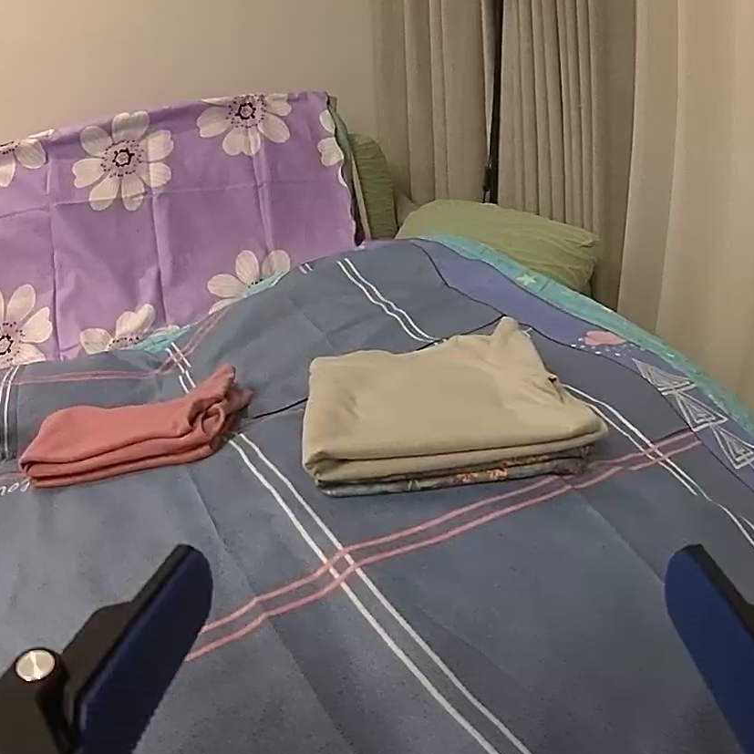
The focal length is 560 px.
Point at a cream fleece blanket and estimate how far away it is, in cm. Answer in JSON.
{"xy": [472, 400], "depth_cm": 47.4}
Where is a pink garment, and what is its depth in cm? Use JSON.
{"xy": [77, 446], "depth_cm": 45.8}
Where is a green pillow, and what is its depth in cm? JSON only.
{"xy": [553, 248], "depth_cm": 95.0}
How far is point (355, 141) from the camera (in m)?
1.384
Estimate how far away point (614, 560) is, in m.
0.367
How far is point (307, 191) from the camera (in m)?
1.292
